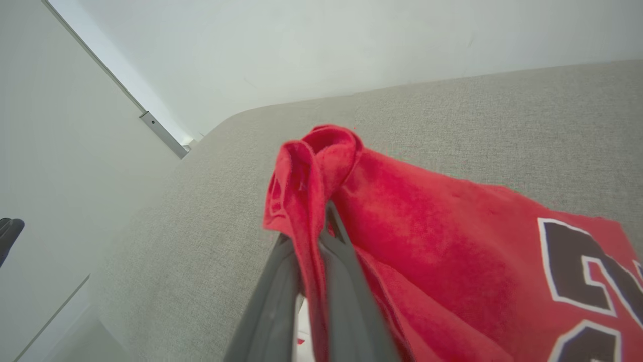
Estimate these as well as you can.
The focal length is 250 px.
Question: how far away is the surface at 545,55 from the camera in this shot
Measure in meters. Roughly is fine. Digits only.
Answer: 0.39

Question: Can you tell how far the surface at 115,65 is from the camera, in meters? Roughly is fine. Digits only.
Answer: 0.91

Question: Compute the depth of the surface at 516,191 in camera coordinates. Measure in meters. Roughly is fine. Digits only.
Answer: 0.19

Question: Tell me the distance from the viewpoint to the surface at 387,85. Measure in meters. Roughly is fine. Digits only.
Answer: 0.55

